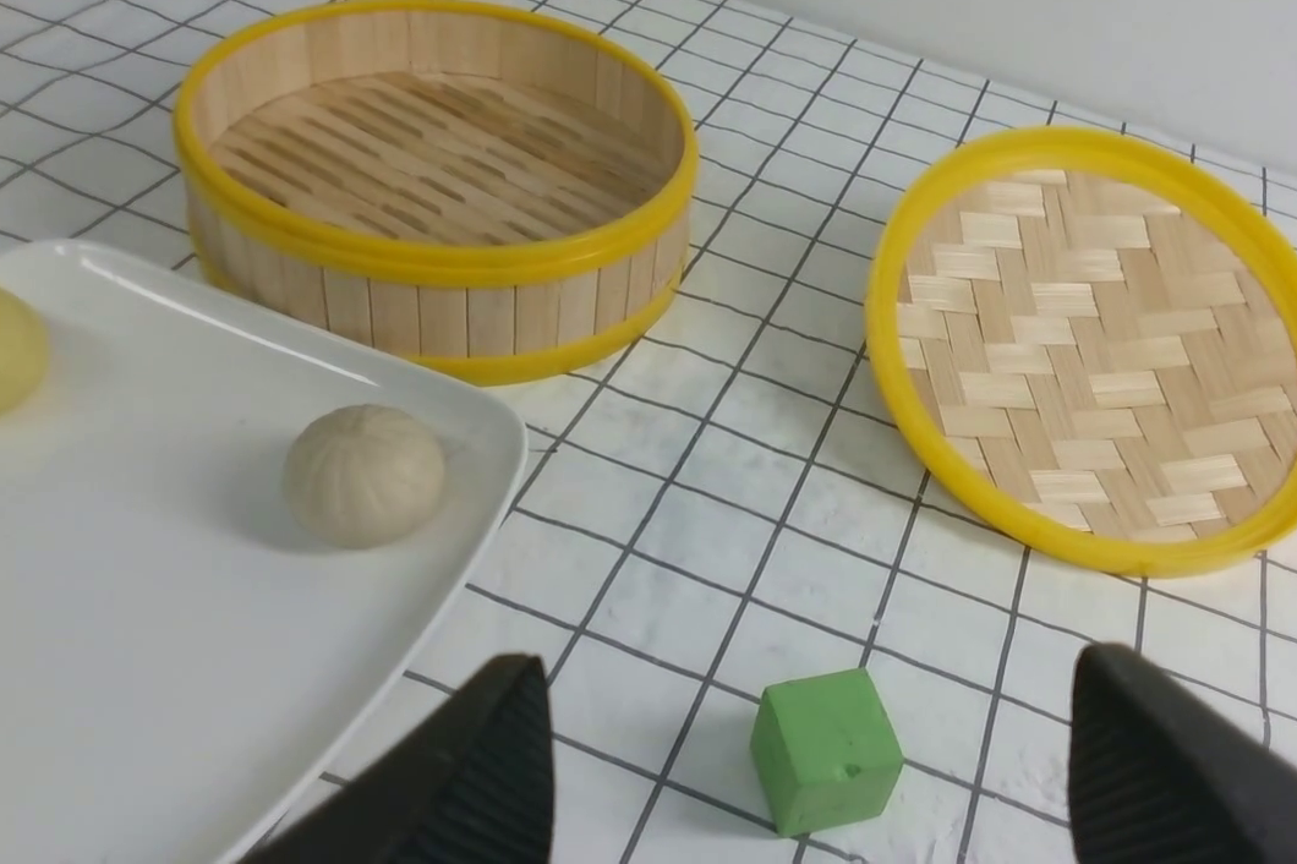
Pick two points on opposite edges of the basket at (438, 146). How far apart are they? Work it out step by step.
Actual size ≈ 22.5 cm
Opposite edges: (181, 89), (685, 257)
Apparent size = √((685 - 181)² + (257 - 89)²) = 531 px
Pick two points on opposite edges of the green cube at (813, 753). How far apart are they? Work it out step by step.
Actual size ≈ 4.6 cm
Opposite edges: (756, 767), (894, 735)
Apparent size = √((894 - 756)² + (767 - 735)²) = 142 px
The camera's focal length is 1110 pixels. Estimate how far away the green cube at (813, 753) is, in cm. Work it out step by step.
Depth = focal length × actual size / apparent size = 1110 × 4.6 / 142 = 36.0 cm
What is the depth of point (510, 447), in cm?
41.5
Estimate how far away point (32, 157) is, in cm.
53.0
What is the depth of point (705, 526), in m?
0.434
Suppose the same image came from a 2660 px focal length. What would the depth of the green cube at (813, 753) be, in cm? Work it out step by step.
Depth = focal length × actual size / apparent size = 2660 × 4.6 / 142 = 86.2 cm
